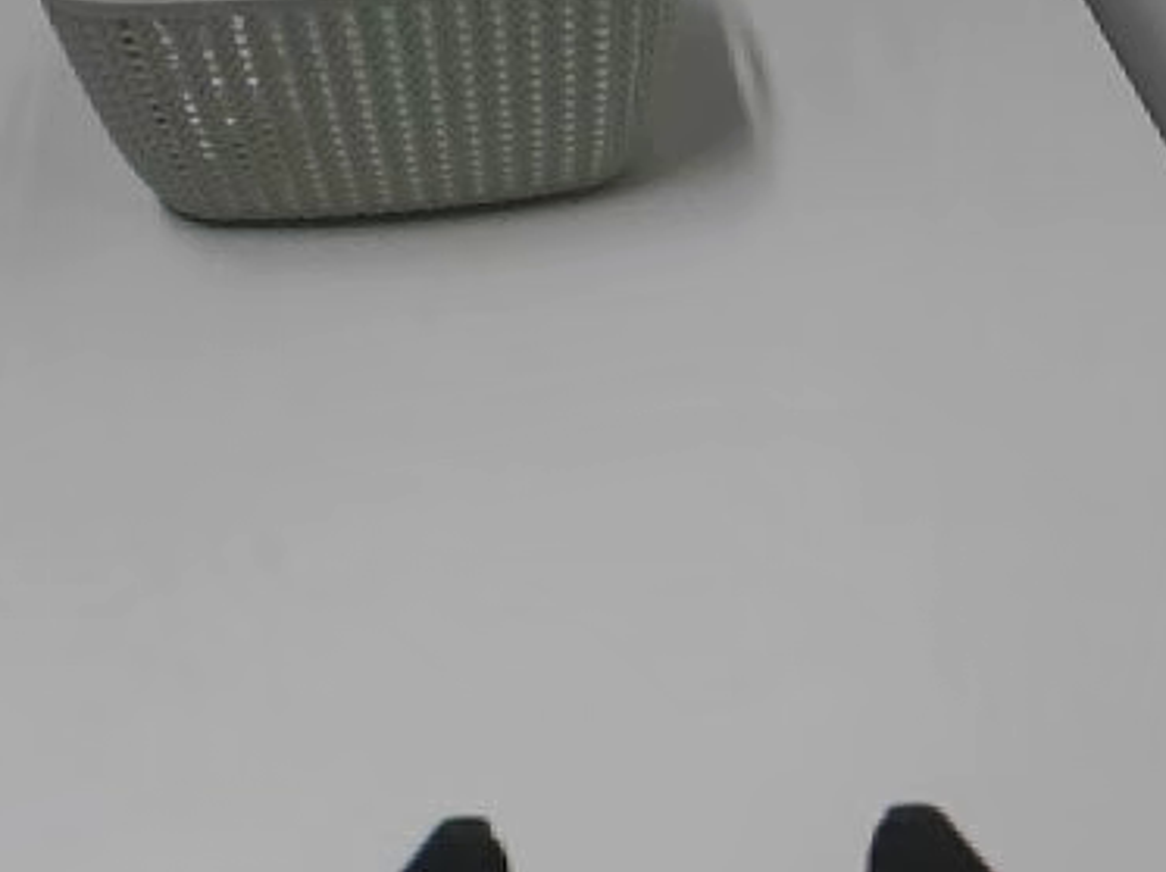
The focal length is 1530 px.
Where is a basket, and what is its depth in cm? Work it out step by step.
Pixel: (282, 73)
Opposite edges: (76, 73), (654, 73)
Size in the image = 654 - 76 = 578 px
True size ≈ 18.3 cm
Depth = focal length * true size / size in the image = 1530 * 18.3 / 578 = 48.4 cm
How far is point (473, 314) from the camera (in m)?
0.508
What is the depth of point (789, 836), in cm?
38.2
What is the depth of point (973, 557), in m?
0.440
